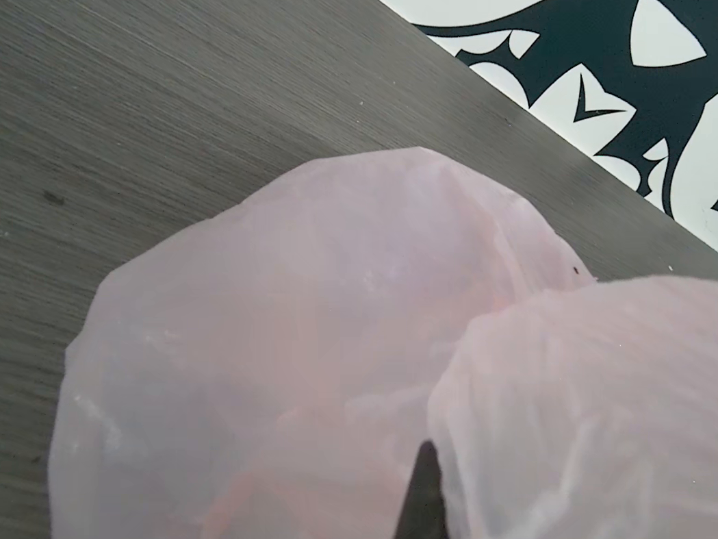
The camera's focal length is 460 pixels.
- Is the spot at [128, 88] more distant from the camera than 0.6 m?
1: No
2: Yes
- 1
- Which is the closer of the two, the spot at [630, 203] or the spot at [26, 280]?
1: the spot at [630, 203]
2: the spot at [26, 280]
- 2
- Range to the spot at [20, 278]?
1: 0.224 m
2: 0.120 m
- 1
